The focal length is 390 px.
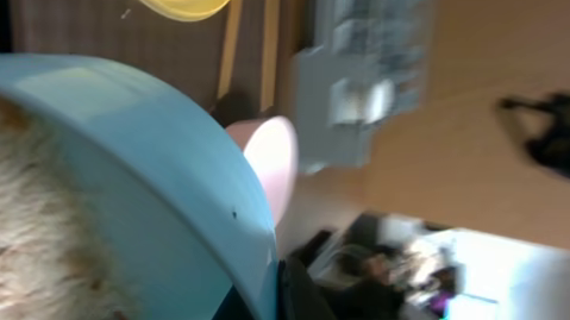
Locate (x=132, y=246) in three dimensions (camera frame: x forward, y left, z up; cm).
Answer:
(12.9, 5.1, -2.9)

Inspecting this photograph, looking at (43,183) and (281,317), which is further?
(43,183)

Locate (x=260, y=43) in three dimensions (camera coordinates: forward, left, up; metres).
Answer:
(0.408, 0.027, 0.125)

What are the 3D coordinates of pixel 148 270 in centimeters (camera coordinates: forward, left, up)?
(13.2, 4.7, -3.8)

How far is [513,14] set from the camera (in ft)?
2.814

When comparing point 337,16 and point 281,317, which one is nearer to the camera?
point 281,317

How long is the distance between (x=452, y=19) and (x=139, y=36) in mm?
857

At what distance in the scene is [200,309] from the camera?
13.4cm

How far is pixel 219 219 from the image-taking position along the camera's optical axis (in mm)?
73

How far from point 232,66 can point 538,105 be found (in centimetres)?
32.9

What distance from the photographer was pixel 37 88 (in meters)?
0.060

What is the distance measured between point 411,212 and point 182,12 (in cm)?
93.1

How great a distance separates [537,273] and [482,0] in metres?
2.955

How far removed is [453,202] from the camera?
1.013 metres

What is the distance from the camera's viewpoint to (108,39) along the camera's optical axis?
23.6cm

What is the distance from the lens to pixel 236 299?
0.237ft

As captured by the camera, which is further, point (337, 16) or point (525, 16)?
point (525, 16)

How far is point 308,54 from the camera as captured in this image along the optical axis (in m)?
0.493

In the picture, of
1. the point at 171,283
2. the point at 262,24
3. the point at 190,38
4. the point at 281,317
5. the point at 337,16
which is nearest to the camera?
the point at 281,317

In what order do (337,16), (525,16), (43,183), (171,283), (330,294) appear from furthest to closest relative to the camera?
(525,16), (330,294), (337,16), (171,283), (43,183)

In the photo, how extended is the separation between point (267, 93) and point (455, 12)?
681 millimetres

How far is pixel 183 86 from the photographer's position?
31.0cm

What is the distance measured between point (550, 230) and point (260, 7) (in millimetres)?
904
